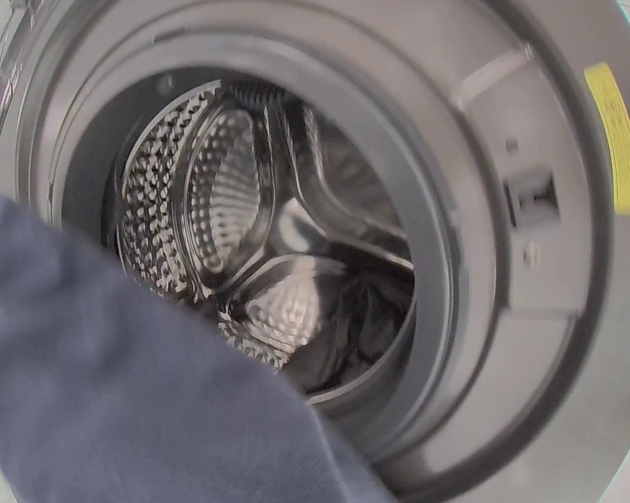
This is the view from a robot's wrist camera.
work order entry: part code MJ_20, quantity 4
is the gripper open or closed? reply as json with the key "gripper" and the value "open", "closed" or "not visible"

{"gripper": "not visible"}

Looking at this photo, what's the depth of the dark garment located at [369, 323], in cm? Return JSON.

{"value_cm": 27.0}

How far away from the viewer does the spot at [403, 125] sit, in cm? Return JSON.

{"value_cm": 9.9}

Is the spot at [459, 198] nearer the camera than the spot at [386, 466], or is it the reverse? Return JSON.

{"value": "spot at [459, 198]"}

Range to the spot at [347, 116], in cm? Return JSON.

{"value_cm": 10.1}

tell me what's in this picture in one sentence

a blue-grey piece of fabric is in front of the open door of a front-loading washer or dryer with a shiny metal drum, and there's something dark inside.

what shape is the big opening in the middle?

round, like a circle

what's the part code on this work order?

the part code is MJ_20.

